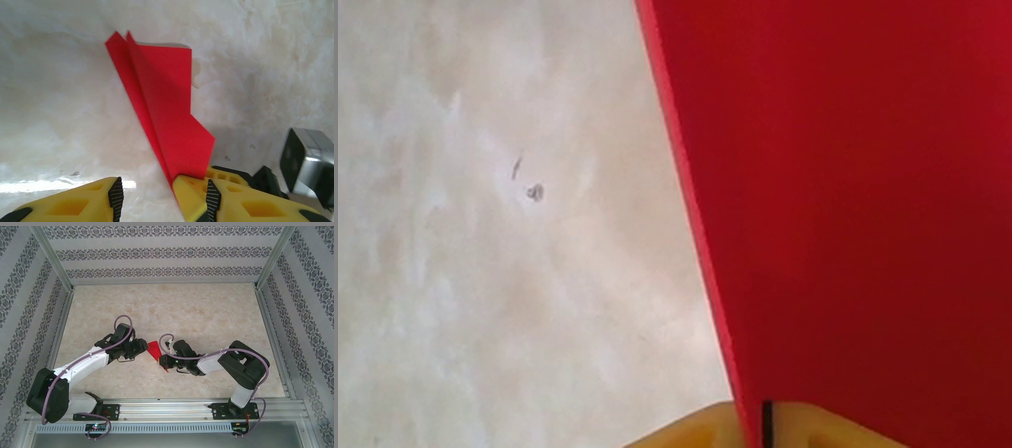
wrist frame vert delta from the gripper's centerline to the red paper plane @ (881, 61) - Up: 3.7 centimeters
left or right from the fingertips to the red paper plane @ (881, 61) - Right
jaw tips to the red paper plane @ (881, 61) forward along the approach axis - 3.1 centimeters
